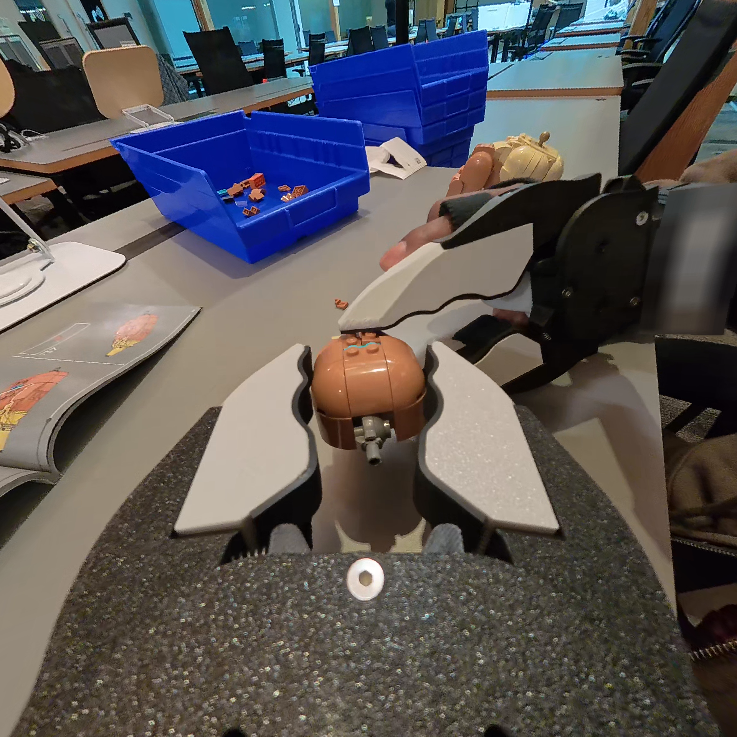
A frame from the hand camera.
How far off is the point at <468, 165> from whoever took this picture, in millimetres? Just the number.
375
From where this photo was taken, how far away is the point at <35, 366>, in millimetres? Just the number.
248
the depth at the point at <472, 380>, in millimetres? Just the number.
102
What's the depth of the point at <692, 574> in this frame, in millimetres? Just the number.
185
